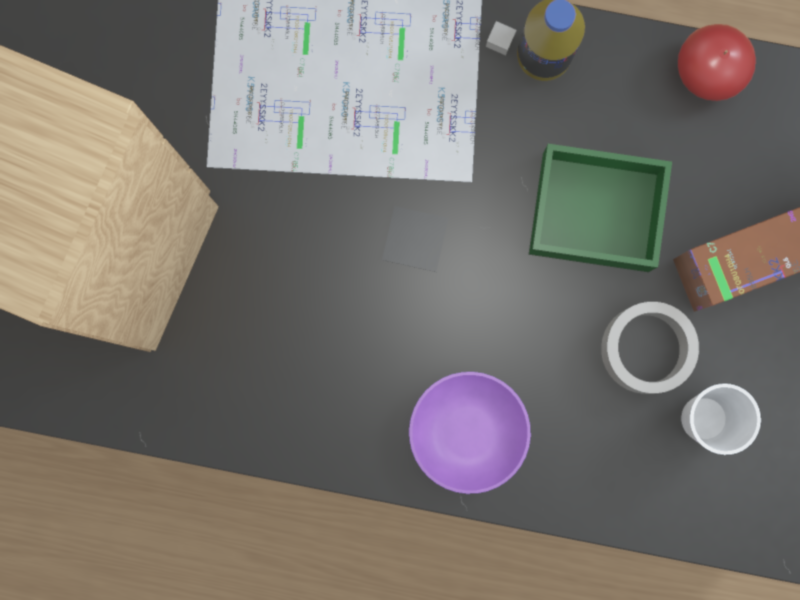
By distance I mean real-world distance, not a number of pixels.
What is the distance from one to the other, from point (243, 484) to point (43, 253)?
1.315 metres

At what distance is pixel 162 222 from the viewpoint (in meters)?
1.349

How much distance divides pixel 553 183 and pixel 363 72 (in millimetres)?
248

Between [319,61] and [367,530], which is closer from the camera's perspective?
[319,61]

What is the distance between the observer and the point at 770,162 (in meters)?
1.599

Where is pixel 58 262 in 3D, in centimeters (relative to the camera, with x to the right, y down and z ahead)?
(-26.5, -2.9, 110.6)

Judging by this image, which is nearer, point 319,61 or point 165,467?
point 319,61

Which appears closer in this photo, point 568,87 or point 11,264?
point 11,264

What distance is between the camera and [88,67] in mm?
1608

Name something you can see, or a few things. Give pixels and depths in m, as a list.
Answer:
- cup (722, 419): 1.573 m
- bottle (550, 39): 1.476 m

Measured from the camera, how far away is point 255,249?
159.2cm

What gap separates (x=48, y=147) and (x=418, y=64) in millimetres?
594

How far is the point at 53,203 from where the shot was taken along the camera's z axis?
3.641ft

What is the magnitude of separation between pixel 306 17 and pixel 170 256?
0.343 metres

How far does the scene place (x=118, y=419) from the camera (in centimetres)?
157.7

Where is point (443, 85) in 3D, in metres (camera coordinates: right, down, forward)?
(0.049, -0.241, 1.606)

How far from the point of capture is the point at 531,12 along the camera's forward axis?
1495 millimetres

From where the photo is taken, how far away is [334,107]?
1.604 m
